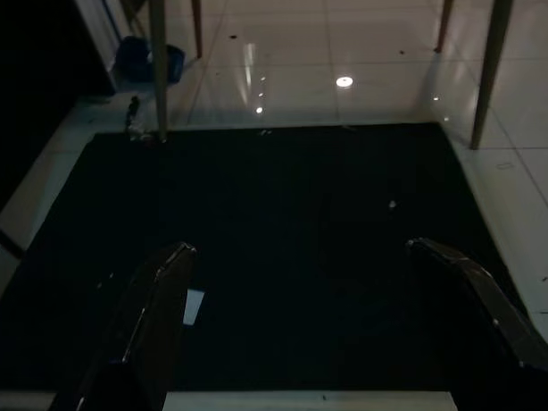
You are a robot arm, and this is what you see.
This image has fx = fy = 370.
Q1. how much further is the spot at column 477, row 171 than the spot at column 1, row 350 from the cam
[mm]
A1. 238 mm.

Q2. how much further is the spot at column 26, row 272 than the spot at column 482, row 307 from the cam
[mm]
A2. 912 mm.

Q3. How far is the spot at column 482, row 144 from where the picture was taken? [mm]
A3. 1177 mm.

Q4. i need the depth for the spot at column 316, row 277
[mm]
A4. 911 mm.

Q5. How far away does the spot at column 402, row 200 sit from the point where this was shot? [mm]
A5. 1045 mm.

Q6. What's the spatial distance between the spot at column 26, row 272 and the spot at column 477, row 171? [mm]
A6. 1313 mm.

